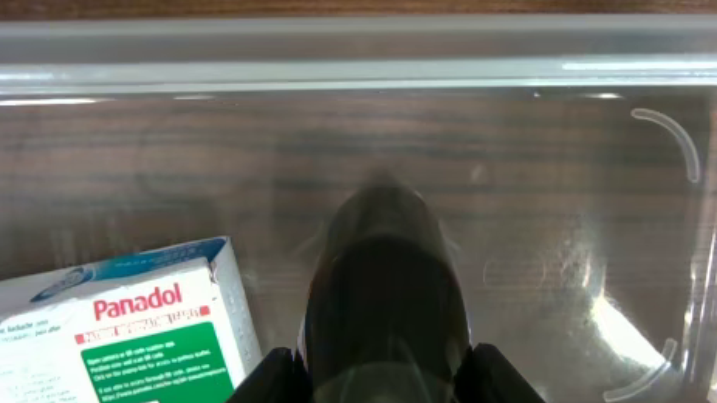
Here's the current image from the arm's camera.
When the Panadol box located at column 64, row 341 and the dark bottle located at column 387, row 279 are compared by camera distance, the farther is the Panadol box.
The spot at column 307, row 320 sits 9.9 cm from the camera.
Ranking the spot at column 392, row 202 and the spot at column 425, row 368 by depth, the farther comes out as the spot at column 392, row 202.
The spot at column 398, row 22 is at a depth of 14.5 cm.
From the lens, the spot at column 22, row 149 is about 15.7 cm away.
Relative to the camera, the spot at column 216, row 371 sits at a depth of 13.8 cm.
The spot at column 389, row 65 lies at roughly 14.8 cm from the camera.
